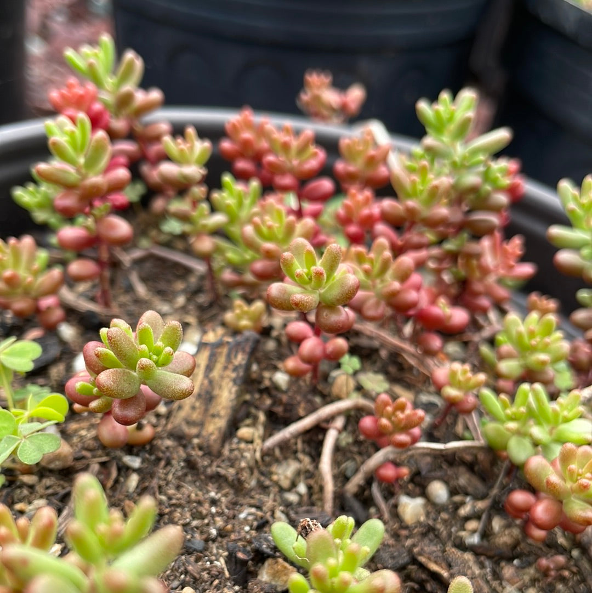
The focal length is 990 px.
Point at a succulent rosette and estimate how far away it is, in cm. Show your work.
Pixel: (133, 368)
Edge pixels: (73, 400), (182, 338)
Size in the image = √((182 − 73)² + (400 − 338)²) = 125 px
True size ≈ 2.8 cm
Distance from the camera = focal length × true size / size in the image = 990 × 2.8 / 125 = 22.2 cm
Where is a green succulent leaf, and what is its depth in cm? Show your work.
Pixel: (290, 543)
Edge pixels: (275, 522), (307, 568)
Size in the image = √((307 − 275)² + (568 − 522)²) = 56 px
True size ≈ 1.2 cm
Distance from the camera = focal length × true size / size in the image = 990 × 1.2 / 56 = 21.2 cm
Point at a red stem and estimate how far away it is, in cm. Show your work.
Pixel: (103, 275)
Edge pixels: (103, 241), (104, 306)
Size in the image = √((104 − 103)² + (306 − 241)²) = 65 px
True size ≈ 2.0 cm
Distance from the camera = focal length × true size / size in the image = 990 × 2.0 / 65 = 30.5 cm
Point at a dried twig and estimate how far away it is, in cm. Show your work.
Pixel: (403, 456)
Edge pixels: (345, 484), (484, 443)
Size in the image = √((484 − 345)² + (484 − 443)²) = 145 px
True size ≈ 3.8 cm
Distance from the camera = focal length × true size / size in the image = 990 × 3.8 / 145 = 25.9 cm
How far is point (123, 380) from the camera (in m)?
0.220
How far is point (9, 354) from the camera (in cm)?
25.8
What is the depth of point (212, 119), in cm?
35.8
